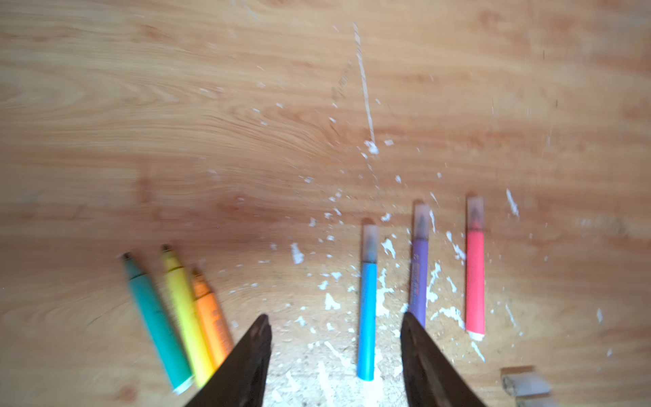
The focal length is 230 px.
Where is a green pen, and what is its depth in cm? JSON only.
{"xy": [155, 317], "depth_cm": 19.6}
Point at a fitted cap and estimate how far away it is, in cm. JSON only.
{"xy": [370, 243], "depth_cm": 22.9}
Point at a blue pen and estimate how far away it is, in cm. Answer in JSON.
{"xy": [366, 309], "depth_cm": 21.4}
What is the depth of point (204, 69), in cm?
26.9
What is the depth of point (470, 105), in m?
0.295
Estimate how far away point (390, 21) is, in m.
0.314
